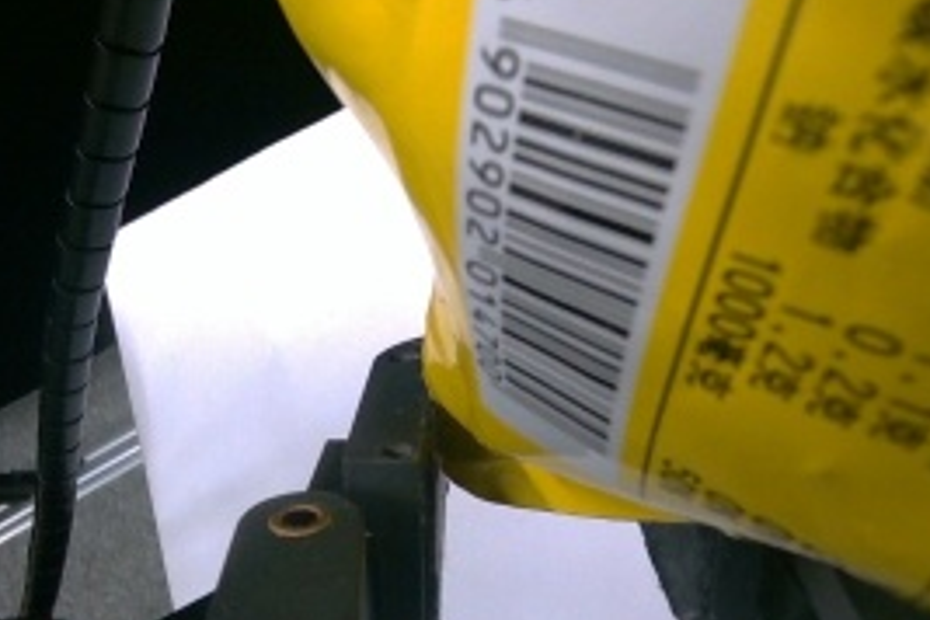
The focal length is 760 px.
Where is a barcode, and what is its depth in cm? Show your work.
Location: (600, 123)
Edges: (533, 411), (601, 45)
Size in the image = sqrt((601 - 533)^2 + (411 - 45)^2) = 372 px
Real size: about 3.0 cm
Depth = focal length * real size / size in the image = 760 * 3.0 / 372 = 6.1 cm
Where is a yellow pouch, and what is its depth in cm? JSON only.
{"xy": [809, 179], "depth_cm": 5.4}
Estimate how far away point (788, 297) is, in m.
0.058
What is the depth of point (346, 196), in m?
0.356
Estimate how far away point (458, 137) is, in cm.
6.8
